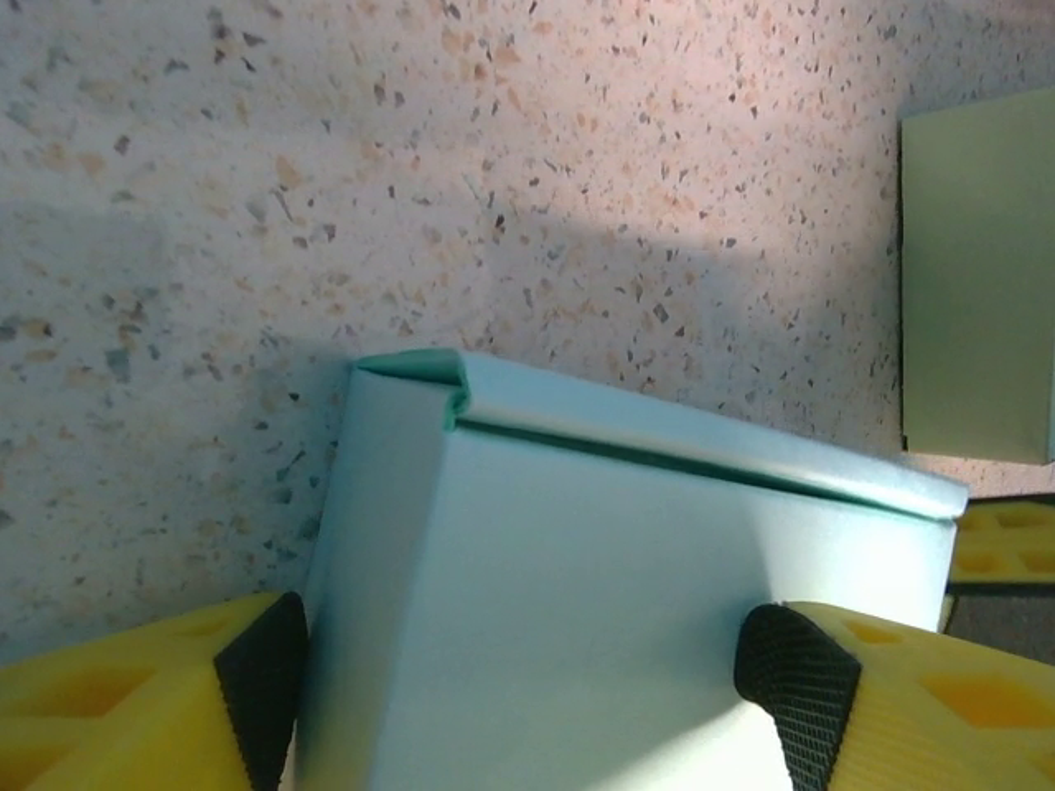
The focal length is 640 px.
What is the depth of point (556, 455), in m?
0.072
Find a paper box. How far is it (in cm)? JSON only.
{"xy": [548, 551], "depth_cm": 7.4}
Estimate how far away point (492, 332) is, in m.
0.115
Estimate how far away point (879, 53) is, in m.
0.179
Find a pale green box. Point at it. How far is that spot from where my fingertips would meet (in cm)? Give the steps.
Where the fingertips would meet: pixel (536, 630), depth ≈ 9.3 cm
Pale green box: pixel (979, 160), depth ≈ 17.3 cm
Ahead = object depth − fingertip depth = 17.3 − 9.3 = 8.0 cm
Right of the fingertips ≈ 12.2 cm
Down from the fingertips ≈ -9.8 cm
Distance = √(ahead² + right² + down²) = √(8.0² + 12.2² + (-9.8)²) = 17.6 cm
